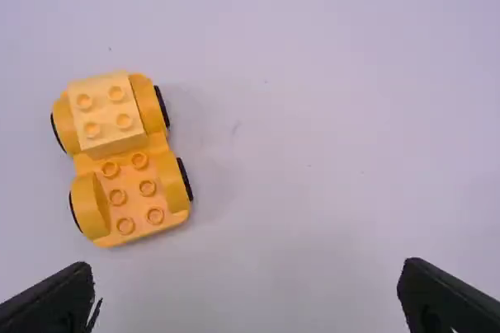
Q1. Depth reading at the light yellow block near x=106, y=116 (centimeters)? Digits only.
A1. 16.6

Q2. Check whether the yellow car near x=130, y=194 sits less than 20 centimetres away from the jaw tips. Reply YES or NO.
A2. YES

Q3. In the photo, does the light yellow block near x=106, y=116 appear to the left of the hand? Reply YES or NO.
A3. YES

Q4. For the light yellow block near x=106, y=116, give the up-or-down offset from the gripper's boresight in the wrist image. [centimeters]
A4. up by 2.1

